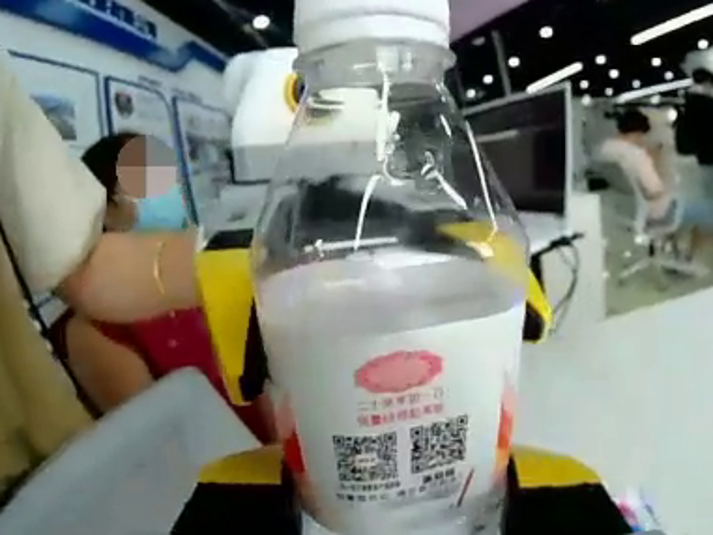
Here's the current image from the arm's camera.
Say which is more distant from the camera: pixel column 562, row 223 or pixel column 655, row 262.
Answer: pixel column 655, row 262
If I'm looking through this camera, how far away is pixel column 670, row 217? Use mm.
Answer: 1925 mm
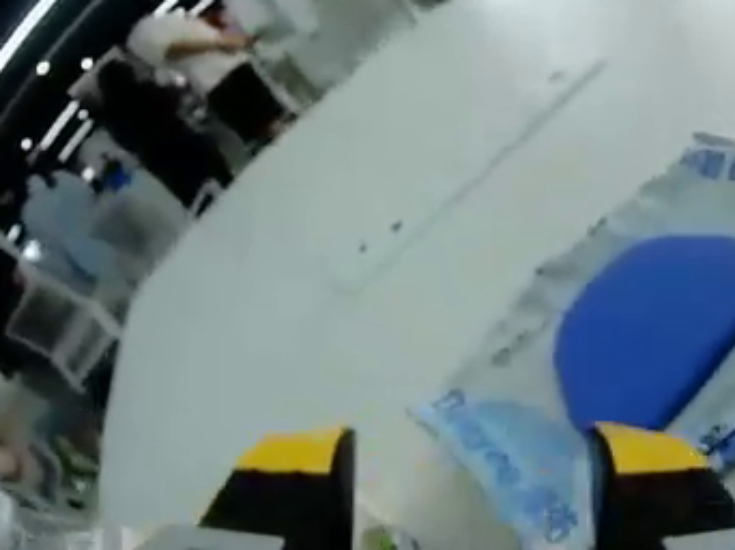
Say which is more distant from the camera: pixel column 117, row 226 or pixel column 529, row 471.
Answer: pixel column 117, row 226
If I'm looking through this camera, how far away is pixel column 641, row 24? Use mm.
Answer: 322 mm
